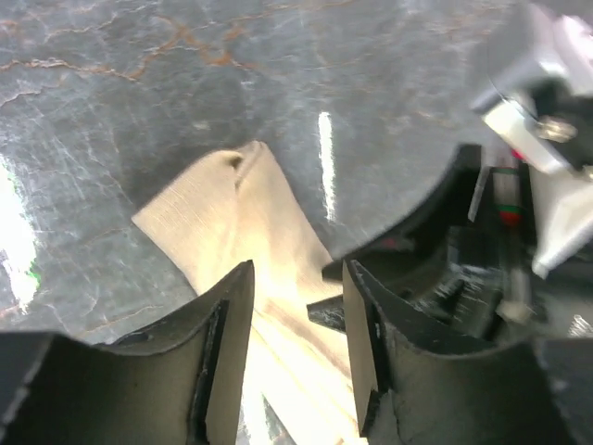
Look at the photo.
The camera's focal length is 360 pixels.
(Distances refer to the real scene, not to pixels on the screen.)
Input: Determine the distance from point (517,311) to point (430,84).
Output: In the real scene, point (517,311) and point (430,84) are separated by 217 mm, point to point.
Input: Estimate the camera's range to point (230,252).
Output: The distance between the lens and point (230,252) is 214 mm.
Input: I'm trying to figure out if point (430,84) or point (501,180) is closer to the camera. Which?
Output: In this photo, of point (430,84) and point (501,180), the one closer to the camera is point (501,180).
